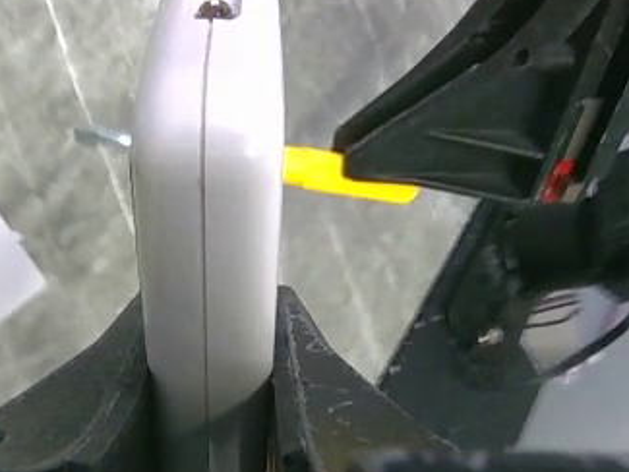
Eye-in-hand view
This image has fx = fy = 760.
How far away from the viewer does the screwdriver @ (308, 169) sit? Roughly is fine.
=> ~12 inches
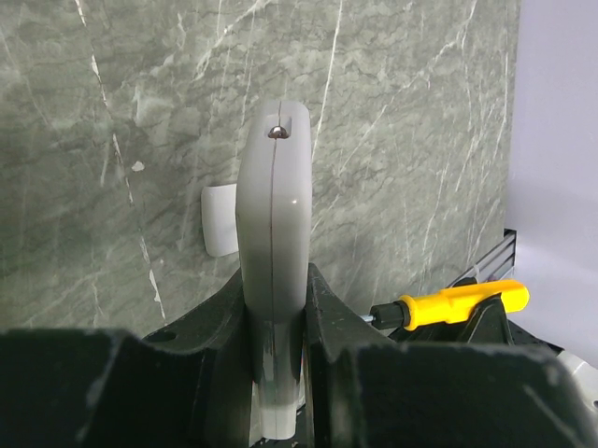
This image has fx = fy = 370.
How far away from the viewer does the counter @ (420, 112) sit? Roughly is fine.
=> ~16 inches
